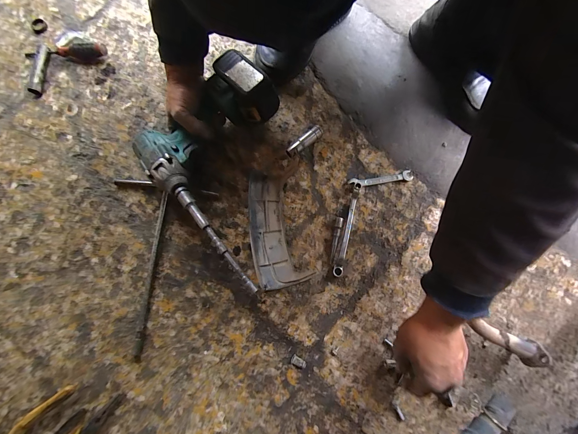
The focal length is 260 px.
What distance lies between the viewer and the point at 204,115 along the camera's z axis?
0.447 meters

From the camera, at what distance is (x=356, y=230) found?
0.461 metres

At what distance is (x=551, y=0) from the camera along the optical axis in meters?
0.213

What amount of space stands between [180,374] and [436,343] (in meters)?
0.379

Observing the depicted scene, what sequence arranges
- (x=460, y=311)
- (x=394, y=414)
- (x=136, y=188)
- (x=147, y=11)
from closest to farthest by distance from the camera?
(x=460, y=311)
(x=394, y=414)
(x=136, y=188)
(x=147, y=11)

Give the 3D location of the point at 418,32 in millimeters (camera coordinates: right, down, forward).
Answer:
(259, -368, 519)

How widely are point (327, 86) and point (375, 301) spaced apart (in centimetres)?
41.4

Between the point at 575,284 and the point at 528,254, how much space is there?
1.184 feet

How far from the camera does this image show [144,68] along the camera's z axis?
1.712 feet

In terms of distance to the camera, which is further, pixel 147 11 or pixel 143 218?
pixel 147 11

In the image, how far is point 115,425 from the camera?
39.8cm

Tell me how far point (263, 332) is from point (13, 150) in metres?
0.570

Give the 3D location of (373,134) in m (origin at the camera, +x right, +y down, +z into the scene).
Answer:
(0.161, -0.157, 0.496)

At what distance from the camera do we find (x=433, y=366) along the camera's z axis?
31.0 centimetres

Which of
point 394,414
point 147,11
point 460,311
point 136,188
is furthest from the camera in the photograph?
point 147,11

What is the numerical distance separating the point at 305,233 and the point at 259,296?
13.4cm

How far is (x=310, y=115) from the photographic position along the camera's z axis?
49.8 cm

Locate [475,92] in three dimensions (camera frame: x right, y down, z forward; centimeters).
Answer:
(34.0, -22.7, 47.3)

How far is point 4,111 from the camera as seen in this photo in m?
0.500

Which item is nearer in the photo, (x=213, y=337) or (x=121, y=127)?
(x=213, y=337)

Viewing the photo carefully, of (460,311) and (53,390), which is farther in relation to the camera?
(53,390)

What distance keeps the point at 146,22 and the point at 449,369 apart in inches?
31.48

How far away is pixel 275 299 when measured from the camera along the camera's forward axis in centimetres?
43.8
